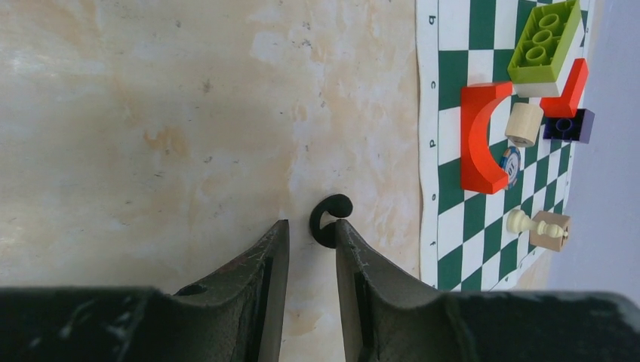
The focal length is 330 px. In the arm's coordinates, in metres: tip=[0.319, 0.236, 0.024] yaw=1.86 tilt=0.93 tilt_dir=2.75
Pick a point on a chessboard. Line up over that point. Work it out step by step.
Chessboard: at (476, 256)
Spot straight below the gripper: (297, 222)
Error right in the picture ≈ 0.190 m
Error up in the picture ≈ -0.069 m
Picture right, in the arm's axes = (cos(yaw), sin(yaw)) = (cos(1.86), sin(1.86)) = (-0.285, 0.958)
Picture up, in the arm's axes = (-sin(yaw), cos(yaw)) = (-0.958, -0.285)
Move = error right * picture right + error up * picture up = 0.190 * (-0.285, 0.958) + (-0.069) * (-0.958, -0.285) = (0.012, 0.202) m
Goal = tip + move = (0.319, 0.236) + (0.012, 0.202) = (0.331, 0.438) m
Distance to move = sqrt(0.012^2 + 0.202^2) = 0.202 m
Lined up to begin with (within 0.02 m)? 0.202 >= 0.02, so no
